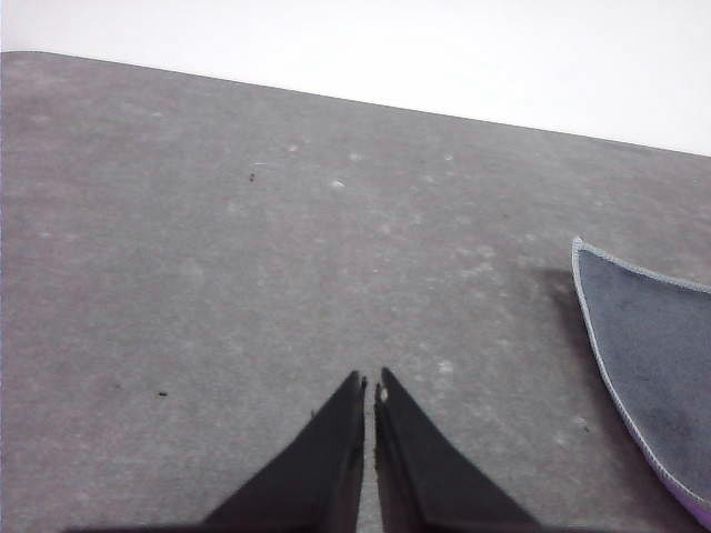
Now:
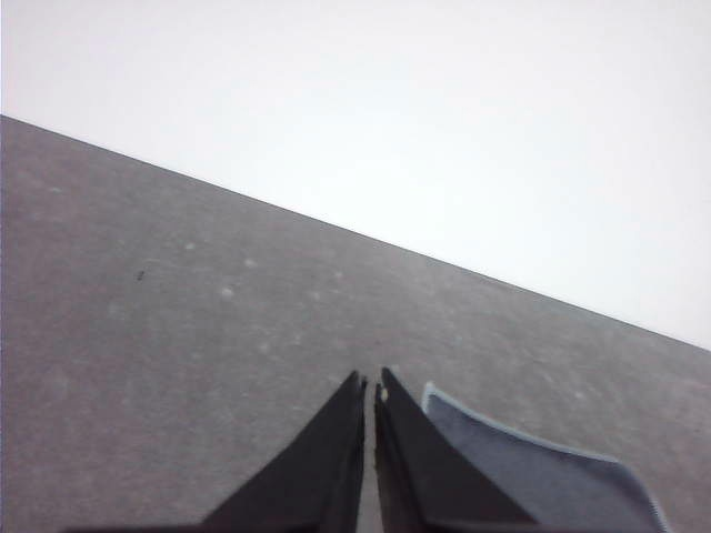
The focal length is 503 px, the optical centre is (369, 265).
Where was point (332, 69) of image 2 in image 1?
out of view
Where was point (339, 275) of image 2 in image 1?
[450, 158]
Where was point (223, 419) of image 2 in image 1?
[358, 293]
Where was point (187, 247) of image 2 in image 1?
[290, 149]
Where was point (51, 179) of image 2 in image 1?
[152, 106]
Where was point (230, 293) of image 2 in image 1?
[340, 185]
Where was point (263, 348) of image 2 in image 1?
[385, 229]
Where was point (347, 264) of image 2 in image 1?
[456, 147]
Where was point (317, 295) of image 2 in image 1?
[430, 178]
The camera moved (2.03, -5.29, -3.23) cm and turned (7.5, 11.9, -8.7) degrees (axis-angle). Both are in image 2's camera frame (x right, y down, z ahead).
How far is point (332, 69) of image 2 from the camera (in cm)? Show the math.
Same point in image 1: out of view, so can't triangulate
Depth by eye ≈ 66.0 cm
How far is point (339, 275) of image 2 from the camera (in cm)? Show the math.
Same point in image 1: (450, 158)
Lens distortion: small
With the camera's turn undone = (450, 158) rotated by (-7.5, -11.9, 8.7) degrees = (354, 231)
Parallax in y = 231 - 275 = -44 px
Pixels from centre = 231 - 265 = -34 px
Depth = (focal length × move down - pixels from centre × move ahead) / parallax = (503 × (-5.29) - (-34) × (-3.23)) / (-44) = (-2660.87 - 109.82) / (-44) = -2770.69 / (-44) = 63.0 cm
